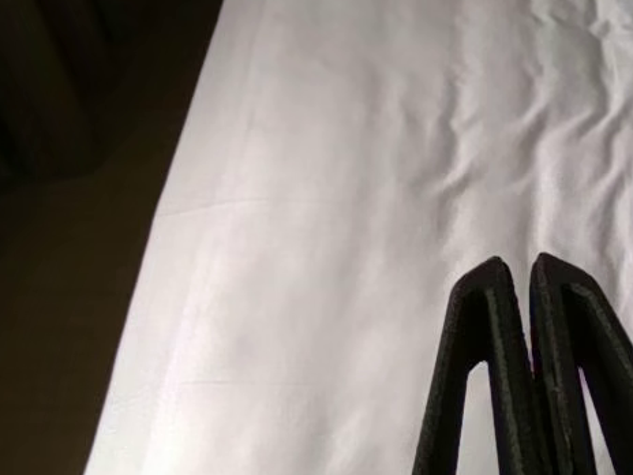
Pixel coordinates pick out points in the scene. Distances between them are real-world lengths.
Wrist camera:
Prompt: Kindly provide the distance between the point at 317,229 and the point at 542,103.
Response: 22.5 cm.

Prompt: Where along the depth axis is the point at 10,258, counting from the camera?
Response: 147.4 cm.

Prompt: How far is the point at 10,258 away from the point at 42,112?
Response: 24.9 cm.

Prompt: Distance of the point at 317,229 from the lens?
Response: 66.9 cm.

Prompt: Along the viewing direction, how far away is the point at 542,103?
Response: 73.0 cm.

